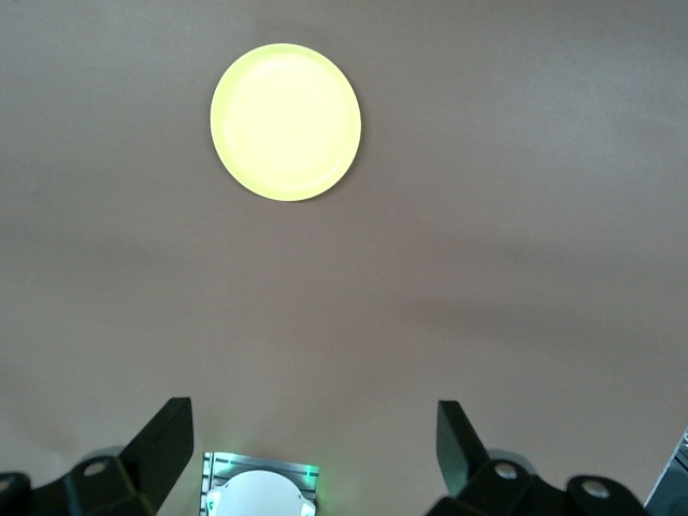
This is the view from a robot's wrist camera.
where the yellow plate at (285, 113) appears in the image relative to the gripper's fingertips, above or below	above
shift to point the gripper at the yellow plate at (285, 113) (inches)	2 to the left, 8 up
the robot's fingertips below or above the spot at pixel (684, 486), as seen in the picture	above
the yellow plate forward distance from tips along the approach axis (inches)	15
